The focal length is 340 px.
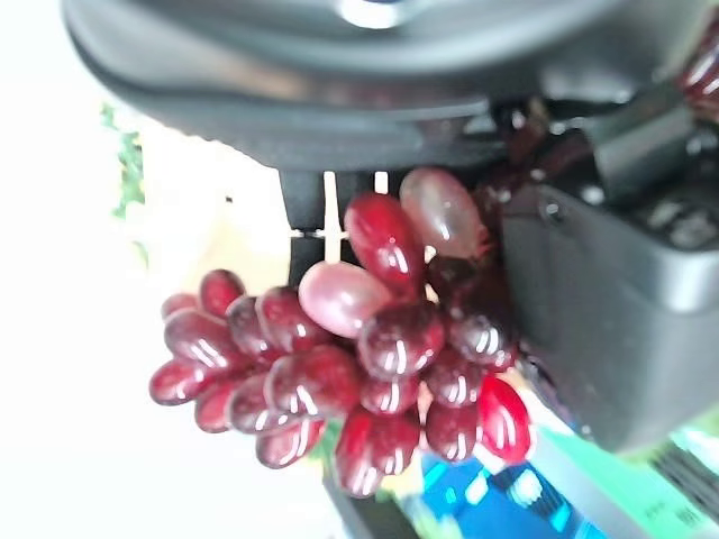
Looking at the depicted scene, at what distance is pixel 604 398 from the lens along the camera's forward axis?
0.061 metres

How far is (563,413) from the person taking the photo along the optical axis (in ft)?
0.253

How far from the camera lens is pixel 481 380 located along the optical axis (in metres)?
0.092

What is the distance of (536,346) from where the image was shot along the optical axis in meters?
0.075

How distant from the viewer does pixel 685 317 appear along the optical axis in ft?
0.143

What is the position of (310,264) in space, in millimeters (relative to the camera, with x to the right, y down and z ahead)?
(-24, -6, 122)

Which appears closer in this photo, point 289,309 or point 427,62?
point 427,62

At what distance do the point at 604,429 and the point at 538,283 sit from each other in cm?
3.1

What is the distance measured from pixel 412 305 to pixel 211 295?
8.2 centimetres

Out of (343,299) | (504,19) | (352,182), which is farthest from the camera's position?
(352,182)

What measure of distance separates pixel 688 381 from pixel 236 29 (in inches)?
3.07

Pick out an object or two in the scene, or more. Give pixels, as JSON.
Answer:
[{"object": "red grapes", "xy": [371, 349]}]

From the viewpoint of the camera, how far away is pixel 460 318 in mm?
79

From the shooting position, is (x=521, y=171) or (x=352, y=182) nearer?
(x=521, y=171)

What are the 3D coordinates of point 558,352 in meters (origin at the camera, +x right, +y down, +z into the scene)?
(0.036, 0.014, 0.068)

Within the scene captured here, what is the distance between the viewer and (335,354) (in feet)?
0.306

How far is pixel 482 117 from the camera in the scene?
0.058 metres

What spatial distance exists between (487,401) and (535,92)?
0.083 m
